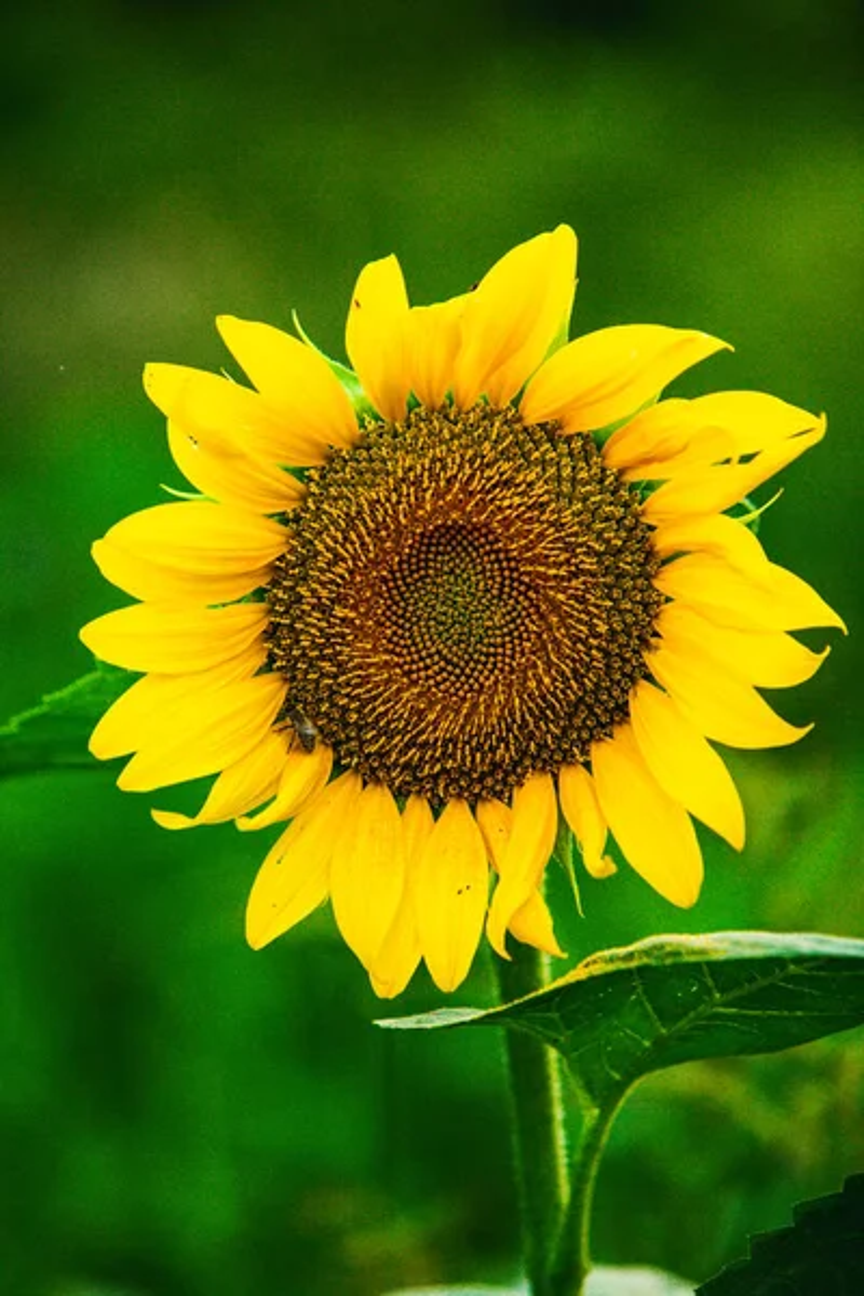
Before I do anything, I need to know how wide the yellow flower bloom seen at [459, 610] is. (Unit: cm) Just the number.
16.0
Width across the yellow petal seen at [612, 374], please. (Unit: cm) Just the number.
1.8
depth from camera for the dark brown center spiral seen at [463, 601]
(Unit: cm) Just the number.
66.0
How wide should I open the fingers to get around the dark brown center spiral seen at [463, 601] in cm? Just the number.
8.4
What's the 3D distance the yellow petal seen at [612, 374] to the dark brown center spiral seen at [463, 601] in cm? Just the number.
7.0
